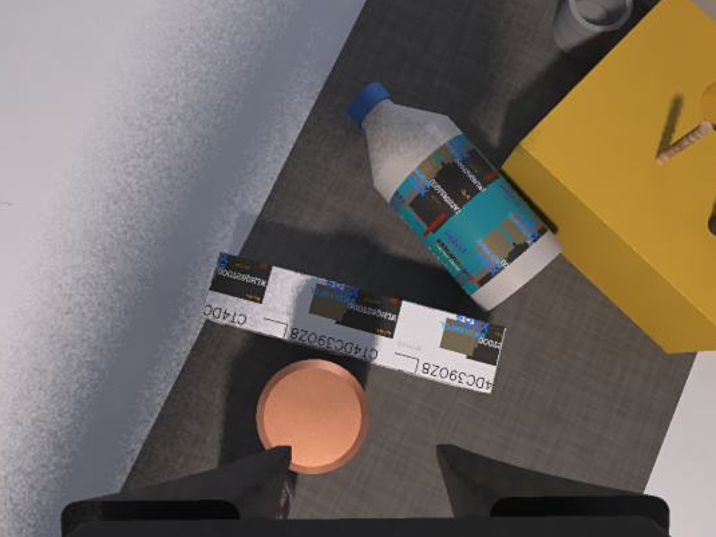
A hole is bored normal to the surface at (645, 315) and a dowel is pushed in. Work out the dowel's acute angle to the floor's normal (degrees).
90
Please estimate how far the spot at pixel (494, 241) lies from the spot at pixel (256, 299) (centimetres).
15.2
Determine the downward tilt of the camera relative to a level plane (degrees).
79
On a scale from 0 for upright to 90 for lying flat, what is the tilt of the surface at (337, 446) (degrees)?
90
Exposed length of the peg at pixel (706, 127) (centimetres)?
4.3
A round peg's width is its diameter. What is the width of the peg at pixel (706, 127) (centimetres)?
0.7
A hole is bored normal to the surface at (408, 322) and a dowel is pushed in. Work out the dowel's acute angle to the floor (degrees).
90
